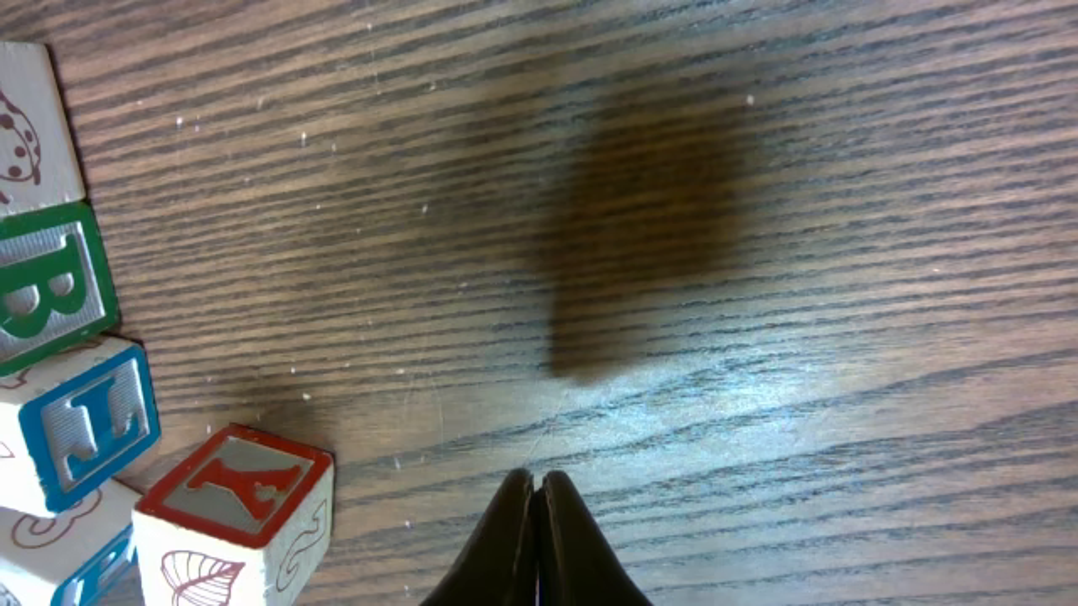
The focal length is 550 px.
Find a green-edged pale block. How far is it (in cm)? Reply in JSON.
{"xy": [58, 295], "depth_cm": 11.4}
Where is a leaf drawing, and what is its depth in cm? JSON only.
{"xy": [199, 574], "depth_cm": 11.2}
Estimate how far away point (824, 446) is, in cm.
10.9
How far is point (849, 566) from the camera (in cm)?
11.8
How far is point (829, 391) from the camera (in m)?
0.104
